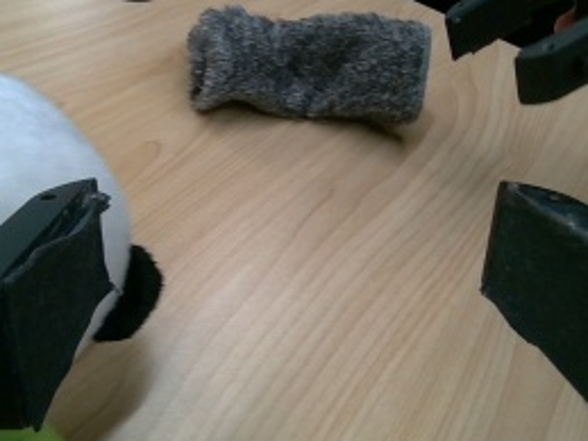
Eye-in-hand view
Looking at the grey fuzzy cloth at 328,67, how wide is it? Answer in inches. 2.5 in
The grey fuzzy cloth at 328,67 — real length? Answer in inches. 5.7 in
Distance of the grey fuzzy cloth at 328,67 from the lens? Answer in inches. 12.5 in
